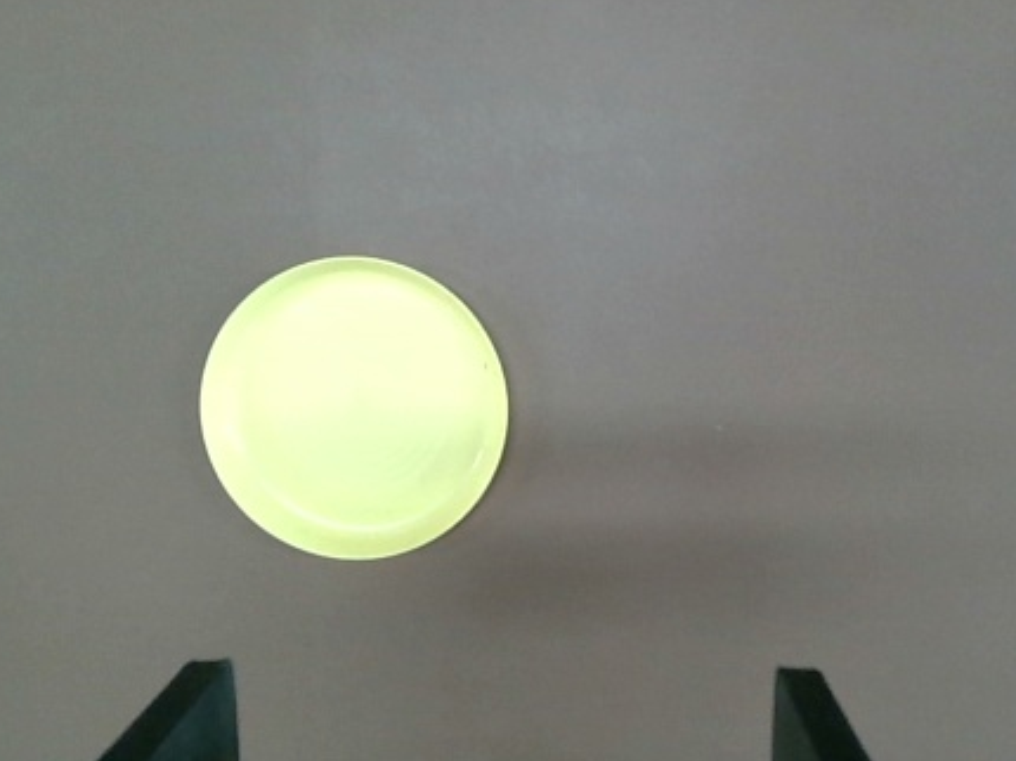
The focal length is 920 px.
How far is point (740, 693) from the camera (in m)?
0.586
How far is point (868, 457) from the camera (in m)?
0.575
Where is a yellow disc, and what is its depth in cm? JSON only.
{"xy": [355, 398], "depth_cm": 56.6}
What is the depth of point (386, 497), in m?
0.569
